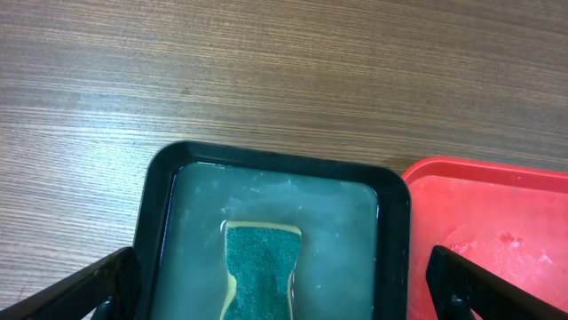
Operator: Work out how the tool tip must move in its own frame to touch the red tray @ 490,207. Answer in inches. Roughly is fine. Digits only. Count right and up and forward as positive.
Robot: (7, -3, 6)
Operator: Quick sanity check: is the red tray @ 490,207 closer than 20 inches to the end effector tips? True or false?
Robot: true
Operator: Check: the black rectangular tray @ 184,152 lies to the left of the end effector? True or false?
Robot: true
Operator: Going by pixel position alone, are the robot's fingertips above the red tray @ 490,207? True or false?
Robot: false
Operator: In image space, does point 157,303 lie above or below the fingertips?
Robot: below
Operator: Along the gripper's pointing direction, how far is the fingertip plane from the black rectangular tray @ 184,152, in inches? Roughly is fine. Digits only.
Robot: 5
